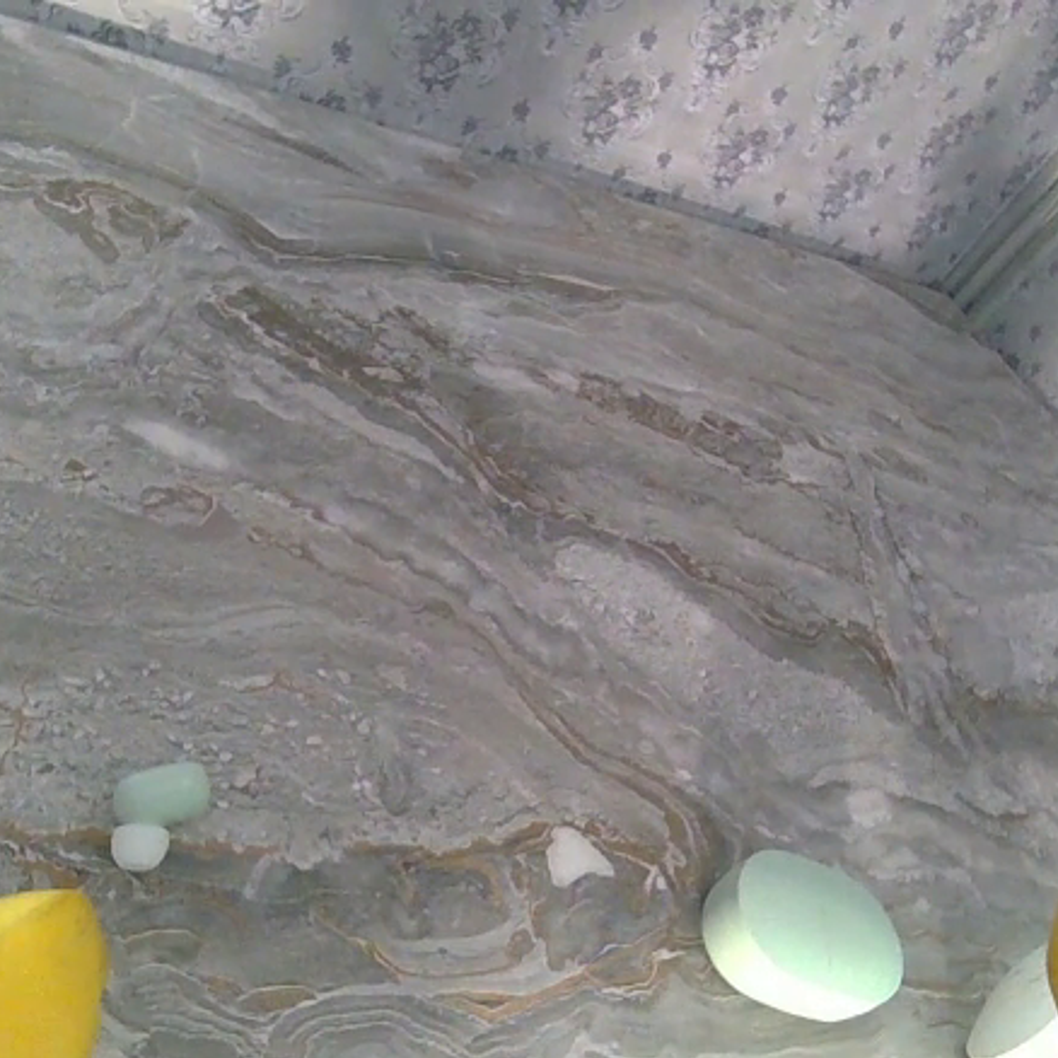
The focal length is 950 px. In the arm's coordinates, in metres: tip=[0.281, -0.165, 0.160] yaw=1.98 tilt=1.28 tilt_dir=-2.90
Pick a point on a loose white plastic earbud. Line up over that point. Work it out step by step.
Loose white plastic earbud: at (141, 849)
Where the gripper would land: below the picture
Offset right in the picture ≈ -0.038 m
Offset up in the picture ≈ 0.068 m
Picture right, in the arm's axes = (cos(yaw), sin(yaw)) = (cos(1.98), sin(1.98)) = (-0.398, 0.917)
Picture up, in the arm's axes = (-sin(yaw), cos(yaw)) = (-0.917, -0.398)
Move = offset right * picture right + offset up * picture up = -0.038 * (-0.398, 0.917) + 0.068 * (-0.917, -0.398) = (-0.047, -0.062) m
Goal = tip + move = (0.281, -0.165) + (-0.047, -0.062) = (0.234, -0.227) m
Length of the move = sqrt((-0.047)^2 + (-0.062)^2) = 0.078 m
Already lined up (within 0.02 m)? 0.078 >= 0.02, so no
